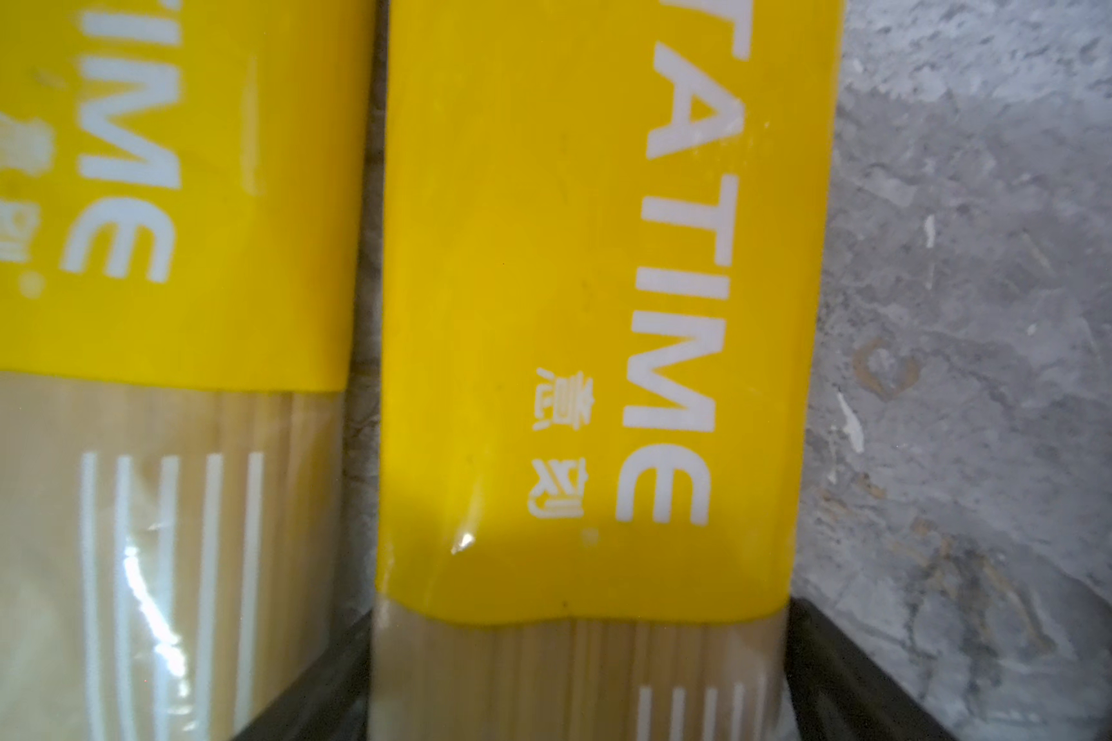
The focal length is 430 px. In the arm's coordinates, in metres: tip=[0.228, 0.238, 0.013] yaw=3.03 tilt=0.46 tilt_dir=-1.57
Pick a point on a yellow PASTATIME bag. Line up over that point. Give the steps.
Yellow PASTATIME bag: at (608, 140)
Spot straight below the gripper: (584, 625)
Offset right in the picture ≈ 0.006 m
Offset up in the picture ≈ 0.085 m
Picture right, in the arm's axes = (cos(yaw), sin(yaw)) = (cos(3.03), sin(3.03)) = (-0.994, 0.111)
Picture up, in the arm's axes = (-sin(yaw), cos(yaw)) = (-0.111, -0.994)
Move = offset right × picture right + offset up × picture up = 0.006 × (-0.994, 0.111) + 0.085 × (-0.111, -0.994) = (-0.015, -0.084) m
New position = tip + move = (0.228, 0.238) + (-0.015, -0.084) = (0.213, 0.154) m
Length of the move = √((-0.015)² + (-0.084)²) = 0.085 m
Lined up before moving (within 0.02 m)? 0.085 ≥ 0.02, so no
